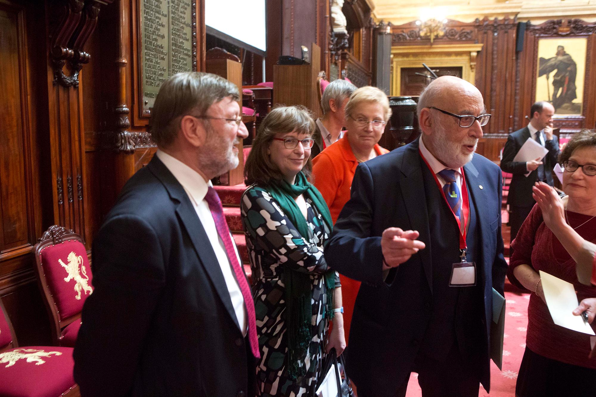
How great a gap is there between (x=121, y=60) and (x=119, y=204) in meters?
2.32

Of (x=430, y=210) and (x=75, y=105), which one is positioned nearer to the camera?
(x=430, y=210)

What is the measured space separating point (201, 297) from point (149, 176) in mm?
326

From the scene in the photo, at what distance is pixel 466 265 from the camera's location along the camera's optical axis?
5.16 feet

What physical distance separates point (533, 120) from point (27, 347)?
4.80 metres

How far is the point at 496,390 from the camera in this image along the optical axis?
2877 millimetres

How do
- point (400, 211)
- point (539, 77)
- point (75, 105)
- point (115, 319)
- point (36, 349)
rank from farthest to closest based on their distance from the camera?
point (539, 77)
point (75, 105)
point (36, 349)
point (400, 211)
point (115, 319)

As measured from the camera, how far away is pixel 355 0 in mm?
9844

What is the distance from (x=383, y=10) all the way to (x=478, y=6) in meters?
2.32

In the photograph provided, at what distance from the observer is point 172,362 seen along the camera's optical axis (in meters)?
1.13

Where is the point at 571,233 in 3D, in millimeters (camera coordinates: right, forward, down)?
(950, 1659, 120)

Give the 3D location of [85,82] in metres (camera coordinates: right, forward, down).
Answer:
(-1.36, 3.06, -0.74)

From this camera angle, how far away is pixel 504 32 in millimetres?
11758

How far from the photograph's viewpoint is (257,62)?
8.04m

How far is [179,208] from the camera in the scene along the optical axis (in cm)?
115

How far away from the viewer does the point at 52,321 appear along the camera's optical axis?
7.79 feet

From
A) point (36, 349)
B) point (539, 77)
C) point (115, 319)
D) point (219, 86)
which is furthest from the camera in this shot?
point (539, 77)

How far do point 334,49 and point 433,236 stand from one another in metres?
7.18

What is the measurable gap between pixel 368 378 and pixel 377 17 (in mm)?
12194

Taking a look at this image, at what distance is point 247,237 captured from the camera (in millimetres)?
1919

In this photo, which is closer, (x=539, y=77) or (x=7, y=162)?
(x=7, y=162)

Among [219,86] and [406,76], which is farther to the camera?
[406,76]

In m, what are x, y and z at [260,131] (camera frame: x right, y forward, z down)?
(-0.16, 2.06, -0.29)
